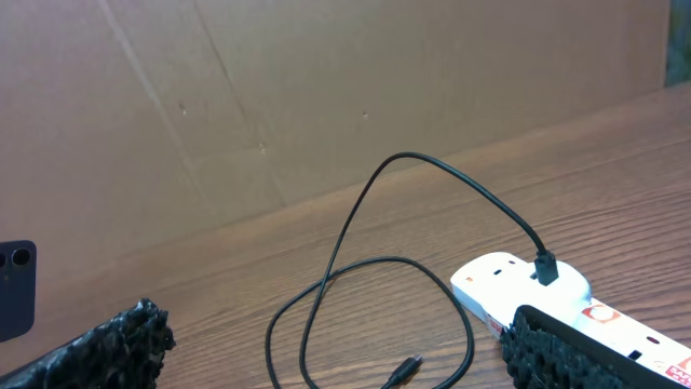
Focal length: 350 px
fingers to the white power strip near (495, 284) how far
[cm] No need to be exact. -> 24
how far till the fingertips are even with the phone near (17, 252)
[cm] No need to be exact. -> 15
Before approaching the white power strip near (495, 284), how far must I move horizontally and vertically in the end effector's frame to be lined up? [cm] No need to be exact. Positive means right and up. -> (13, -12)
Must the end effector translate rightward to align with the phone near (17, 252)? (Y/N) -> N
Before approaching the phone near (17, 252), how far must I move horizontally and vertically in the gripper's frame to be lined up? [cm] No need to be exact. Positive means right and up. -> (-25, -8)
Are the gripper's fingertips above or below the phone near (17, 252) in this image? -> below
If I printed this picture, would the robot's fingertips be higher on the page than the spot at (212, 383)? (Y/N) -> Y
